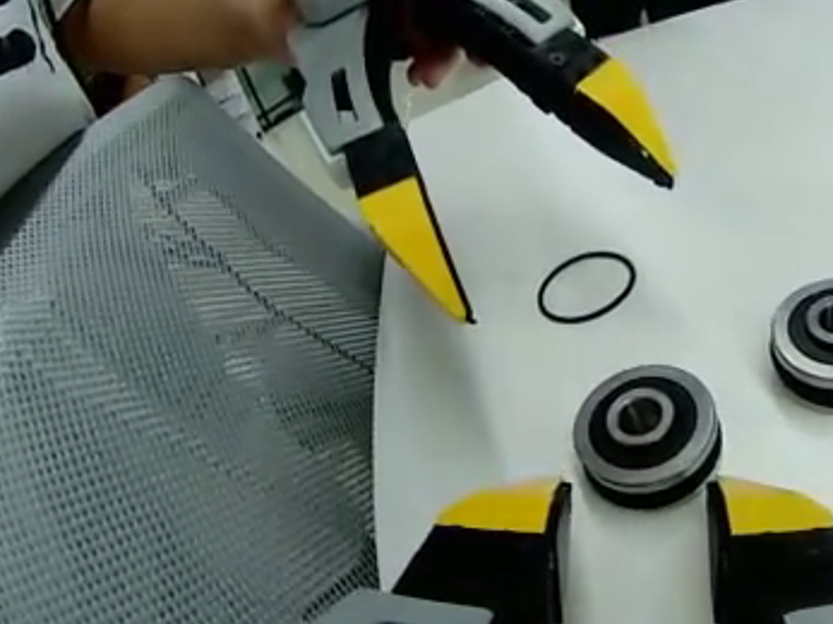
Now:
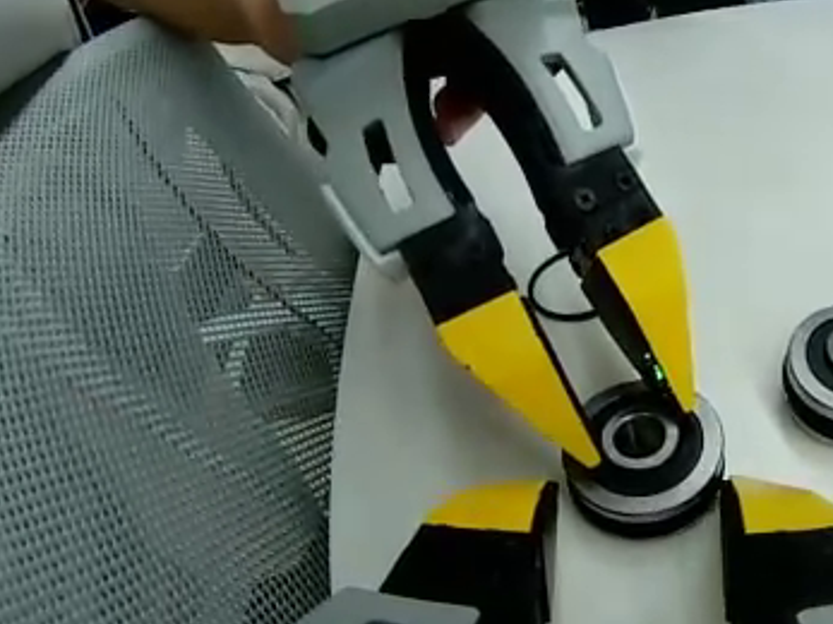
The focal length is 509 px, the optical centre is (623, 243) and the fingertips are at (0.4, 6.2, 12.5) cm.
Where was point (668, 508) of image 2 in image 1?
[669, 476]
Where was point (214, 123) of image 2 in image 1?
[229, 175]
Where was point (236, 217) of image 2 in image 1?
[260, 261]
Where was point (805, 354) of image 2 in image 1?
[787, 329]
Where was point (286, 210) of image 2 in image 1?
[307, 250]
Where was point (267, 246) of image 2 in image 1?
[293, 285]
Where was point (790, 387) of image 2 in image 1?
[776, 359]
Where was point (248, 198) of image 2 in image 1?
[270, 242]
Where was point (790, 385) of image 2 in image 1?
[776, 357]
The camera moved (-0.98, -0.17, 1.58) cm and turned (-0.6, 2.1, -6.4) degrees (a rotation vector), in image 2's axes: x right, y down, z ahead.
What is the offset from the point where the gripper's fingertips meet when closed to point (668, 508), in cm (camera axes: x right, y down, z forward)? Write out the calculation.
In image 1: (669, 476)
Lens distortion: large, but it has little effect on this depth
Corrected for the turn = (669, 476) rotated by (0.6, -2.1, 6.4) degrees = (624, 472)
Disparity in x = 624 - 668 = -44 px
Pixels from centre = 624 - 623 = 1 px
Depth = (focal length * move right - pixels from centre * move ahead) / disparity = (509 * (-0.98) - 1 * 1.58) / (-44) = (-498.82 - 1.58) / (-44) = -500.4 / (-44) = 11.4 cm
Right of the camera ~ 1.1 cm
Down from the camera ~ 6.6 cm
From the fingertips = (right, down, depth) - fingertips = (1.1, 6.6, 11.4) - (0.4, 6.2, 12.5) = (0.7, 0.4, -1.1) cm
Between the fingers? yes
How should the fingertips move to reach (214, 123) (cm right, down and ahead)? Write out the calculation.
In image 1: (229, 175)
Lens distortion: too large to triangulate
Estimated depth ~ 19.5 cm
Right of the camera ~ -21.2 cm
Down from the camera ~ -6.2 cm
From the fingertips = (right, down, depth) - fingertips = (-21.2, -6.2, 19.5) - (0.4, 6.2, 12.5) = (-21.6, -12.4, 7.0) cm
Between the fingers? no
